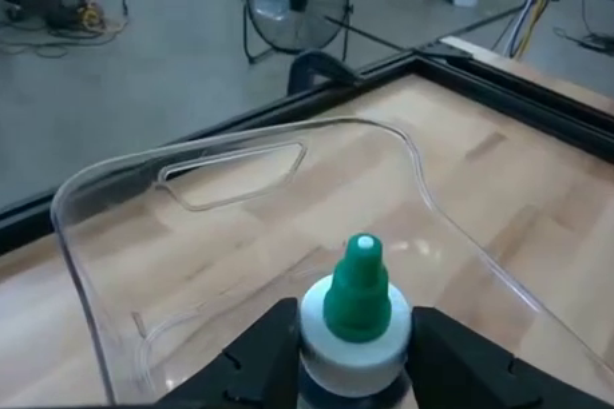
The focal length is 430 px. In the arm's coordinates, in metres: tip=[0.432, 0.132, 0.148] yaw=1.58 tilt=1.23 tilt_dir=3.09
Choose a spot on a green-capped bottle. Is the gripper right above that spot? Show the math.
Green-capped bottle: pixel (353, 350)
Where the gripper would land: (359, 320)
Offset right in the image: about -0.002 m
Offset up in the image: about -0.011 m
Image right, in the arm's axes = (cos(yaw), sin(yaw)) = (cos(1.58), sin(1.58)) = (-0.009, 1.000)
Image up, in the arm's axes = (-sin(yaw), cos(yaw)) = (-1.000, -0.009)
Move = offset right * image right + offset up * image up = -0.002 * (-0.009, 1.000) + (-0.011) * (-1.000, -0.009) = (0.011, -0.002) m
Goal = tip + move = (0.432, 0.132) + (0.011, -0.002) = (0.443, 0.130) m
Distance to move = sqrt(0.011^2 + (-0.002)^2) = 0.011 m
Lined up (within 0.02 m)? 0.011 < 0.02, so yes
